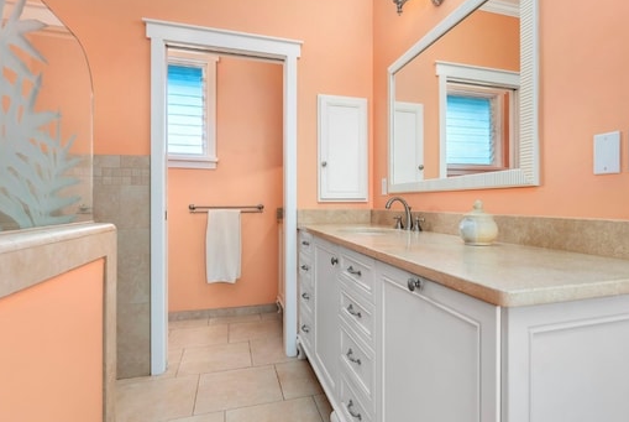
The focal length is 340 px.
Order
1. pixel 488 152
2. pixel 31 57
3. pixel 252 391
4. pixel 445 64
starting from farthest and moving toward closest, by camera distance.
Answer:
pixel 252 391 → pixel 445 64 → pixel 488 152 → pixel 31 57

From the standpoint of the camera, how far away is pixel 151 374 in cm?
213

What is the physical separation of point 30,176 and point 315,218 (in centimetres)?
162

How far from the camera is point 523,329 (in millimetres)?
562

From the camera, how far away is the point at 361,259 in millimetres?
1207

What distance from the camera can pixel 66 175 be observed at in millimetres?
1168

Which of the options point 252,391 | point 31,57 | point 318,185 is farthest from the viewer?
point 318,185

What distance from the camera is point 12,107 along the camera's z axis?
0.84 meters

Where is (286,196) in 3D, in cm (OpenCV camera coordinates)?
(-18, -10, 234)

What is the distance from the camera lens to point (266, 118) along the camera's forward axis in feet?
10.3

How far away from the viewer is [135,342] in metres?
2.14

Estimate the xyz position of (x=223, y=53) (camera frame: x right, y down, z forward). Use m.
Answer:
(-0.59, -1.04, 2.26)

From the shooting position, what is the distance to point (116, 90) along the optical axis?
211 cm

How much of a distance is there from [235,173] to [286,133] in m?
0.92

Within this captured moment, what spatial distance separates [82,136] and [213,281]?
6.08 feet

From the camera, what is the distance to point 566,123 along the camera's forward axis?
3.24ft

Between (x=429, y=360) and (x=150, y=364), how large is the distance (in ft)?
6.32

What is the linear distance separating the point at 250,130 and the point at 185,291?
151 cm

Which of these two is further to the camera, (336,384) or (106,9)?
(106,9)

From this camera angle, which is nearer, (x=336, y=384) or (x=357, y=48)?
(x=336, y=384)

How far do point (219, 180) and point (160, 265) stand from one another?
1088 mm

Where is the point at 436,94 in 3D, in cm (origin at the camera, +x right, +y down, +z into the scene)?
(64, -60, 167)

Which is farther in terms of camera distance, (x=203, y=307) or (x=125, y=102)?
(x=203, y=307)
